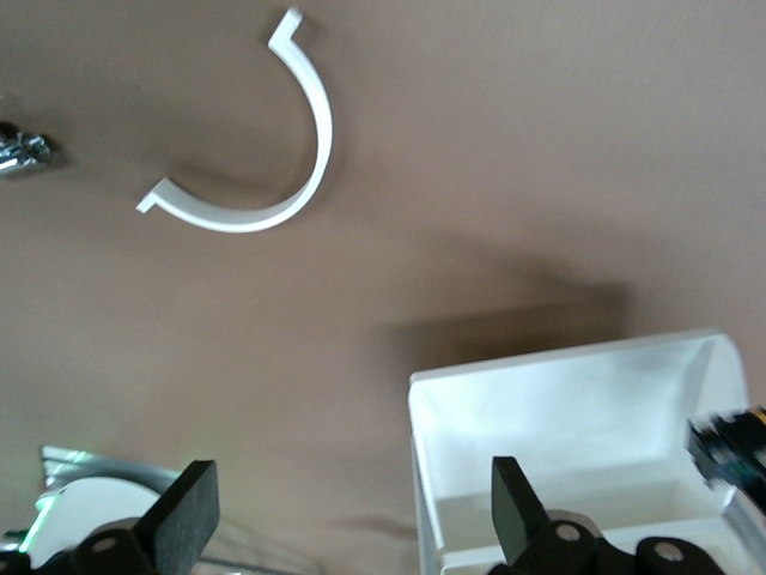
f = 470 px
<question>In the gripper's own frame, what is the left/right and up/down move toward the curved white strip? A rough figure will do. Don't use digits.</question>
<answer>Left: one hundred sixty-six millimetres, up: one hundred twenty-two millimetres</answer>
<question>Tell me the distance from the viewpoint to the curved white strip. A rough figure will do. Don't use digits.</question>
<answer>Three hundred sixty-eight millimetres</answer>
